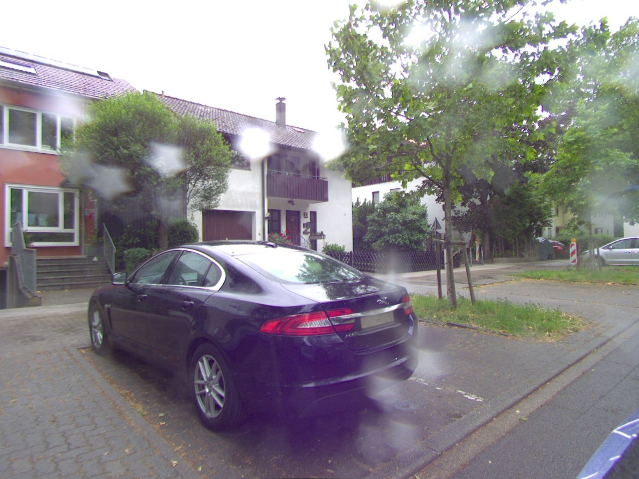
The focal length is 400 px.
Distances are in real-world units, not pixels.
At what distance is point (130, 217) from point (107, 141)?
406cm

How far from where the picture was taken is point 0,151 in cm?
1312

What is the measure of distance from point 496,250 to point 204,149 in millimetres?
18980

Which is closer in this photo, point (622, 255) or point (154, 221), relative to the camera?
point (154, 221)

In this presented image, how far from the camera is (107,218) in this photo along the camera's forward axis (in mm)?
13085

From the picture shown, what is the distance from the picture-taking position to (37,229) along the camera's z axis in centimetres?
1368

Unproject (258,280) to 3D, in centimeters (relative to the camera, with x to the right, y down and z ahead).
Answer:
(-71, 46, 460)

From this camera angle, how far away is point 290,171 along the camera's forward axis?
793 inches

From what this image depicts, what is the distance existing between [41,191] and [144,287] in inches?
486

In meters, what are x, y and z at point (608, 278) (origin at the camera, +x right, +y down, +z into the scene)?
(9.94, 1.30, 13.98)

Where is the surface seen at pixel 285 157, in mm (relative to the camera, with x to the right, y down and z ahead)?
(-1703, -3994, 19826)

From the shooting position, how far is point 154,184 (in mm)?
10337

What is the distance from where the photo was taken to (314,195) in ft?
62.9

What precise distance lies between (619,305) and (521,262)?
1677 centimetres

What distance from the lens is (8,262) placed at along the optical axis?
42.4 feet

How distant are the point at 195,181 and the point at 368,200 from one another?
20878 mm

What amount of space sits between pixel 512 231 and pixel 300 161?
14.1 m

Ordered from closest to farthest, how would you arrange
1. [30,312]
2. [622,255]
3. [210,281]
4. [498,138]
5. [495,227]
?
[210,281]
[30,312]
[498,138]
[622,255]
[495,227]

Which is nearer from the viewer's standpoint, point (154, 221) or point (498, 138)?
point (498, 138)

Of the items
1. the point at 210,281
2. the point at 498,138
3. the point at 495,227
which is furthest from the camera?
the point at 495,227

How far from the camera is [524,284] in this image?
13.6 metres

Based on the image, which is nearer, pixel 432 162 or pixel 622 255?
pixel 432 162

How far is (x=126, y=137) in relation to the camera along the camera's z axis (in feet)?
33.0
